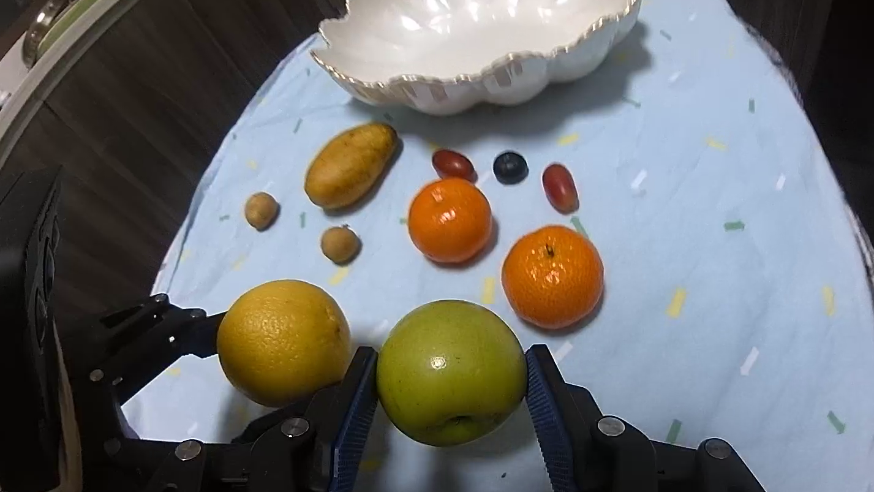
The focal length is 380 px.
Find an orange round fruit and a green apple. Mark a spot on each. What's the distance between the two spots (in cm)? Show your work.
Orange round fruit: pixel (553, 268), depth ≈ 15.4 cm
Green apple: pixel (451, 363), depth ≈ 10.1 cm
Difference across the image ≈ 4.9 cm
Depth difference = 15.4 - 10.1 = 5.3 cm
Straight-line distance = √(difference across the image² + depth difference²) = √(4.9² + 5.3²) = 7.2 cm
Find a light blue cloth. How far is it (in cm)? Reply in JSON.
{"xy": [713, 200], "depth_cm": 17.5}
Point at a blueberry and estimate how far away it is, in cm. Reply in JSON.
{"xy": [508, 166], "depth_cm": 22.2}
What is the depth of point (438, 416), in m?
0.099
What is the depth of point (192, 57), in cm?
68.9
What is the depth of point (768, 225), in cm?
15.5
